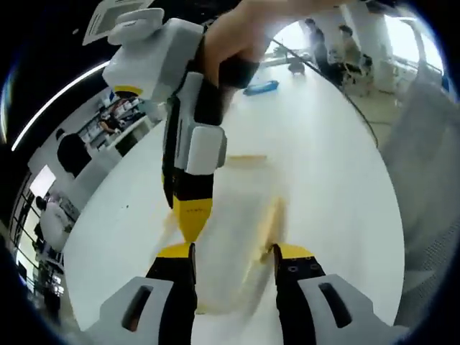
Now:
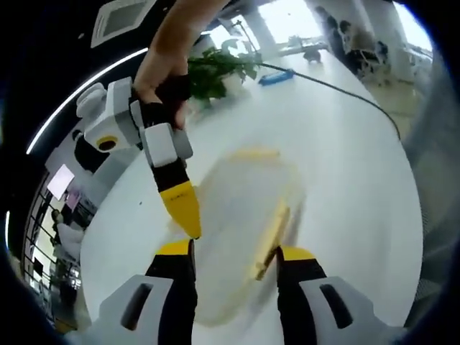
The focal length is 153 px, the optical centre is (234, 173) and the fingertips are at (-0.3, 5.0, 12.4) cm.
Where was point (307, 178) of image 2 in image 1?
[293, 180]
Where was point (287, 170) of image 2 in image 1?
[274, 173]
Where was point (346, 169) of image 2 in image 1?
[328, 172]
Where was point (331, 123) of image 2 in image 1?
[313, 131]
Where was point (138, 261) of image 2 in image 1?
[127, 266]
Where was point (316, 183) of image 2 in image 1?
[301, 185]
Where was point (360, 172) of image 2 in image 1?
[340, 174]
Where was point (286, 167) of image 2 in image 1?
[273, 171]
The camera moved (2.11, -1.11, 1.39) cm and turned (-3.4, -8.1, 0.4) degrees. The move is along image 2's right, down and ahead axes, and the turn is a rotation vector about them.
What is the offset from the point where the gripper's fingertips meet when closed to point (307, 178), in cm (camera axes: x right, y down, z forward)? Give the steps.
In image 1: (293, 180)
Lens distortion: too large to triangulate
Estimated depth ≈ 19.5 cm
Right of the camera ≈ 10.3 cm
Down from the camera ≈ 0.7 cm
From the fingertips = (right, down, depth) - fingertips = (10.3, 0.7, 19.5) - (-0.3, 5.0, 12.4) = (10.6, -4.3, 7.1) cm
Between the fingers? no
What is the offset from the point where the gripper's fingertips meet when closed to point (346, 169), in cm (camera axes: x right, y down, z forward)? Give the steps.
In image 1: (328, 172)
Lens distortion: too large to triangulate
Estimated depth ≈ 16.9 cm
Right of the camera ≈ 15.5 cm
Down from the camera ≈ -0.5 cm
From the fingertips = (right, down, depth) - fingertips = (15.5, -0.5, 16.9) - (-0.3, 5.0, 12.4) = (15.8, -5.5, 4.5) cm
Between the fingers? no
